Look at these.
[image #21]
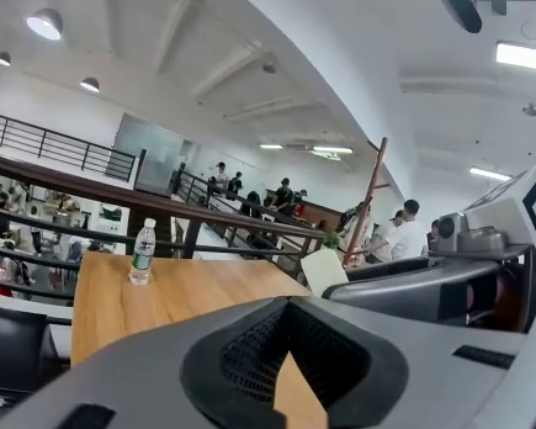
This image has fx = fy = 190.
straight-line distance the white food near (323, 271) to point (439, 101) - 3.50 metres
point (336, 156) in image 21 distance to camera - 4.47 metres
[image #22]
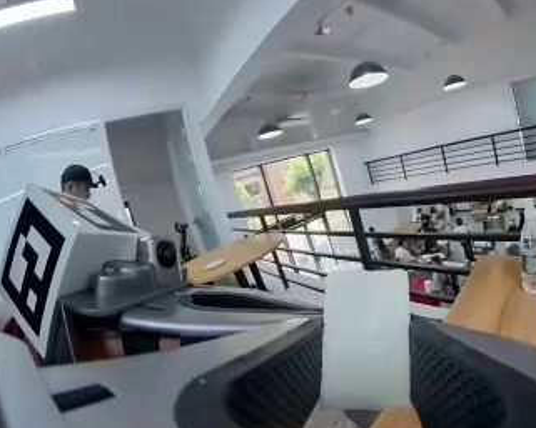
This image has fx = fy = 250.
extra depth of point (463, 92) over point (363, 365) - 3.99 metres
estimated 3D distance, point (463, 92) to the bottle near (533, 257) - 5.92 metres
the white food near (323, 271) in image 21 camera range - 0.12 metres
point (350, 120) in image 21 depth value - 1.49 metres
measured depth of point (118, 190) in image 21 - 0.72 metres
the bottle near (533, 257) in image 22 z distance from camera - 0.36 metres
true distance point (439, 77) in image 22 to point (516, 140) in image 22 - 2.37 metres
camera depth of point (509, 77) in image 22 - 3.12 metres
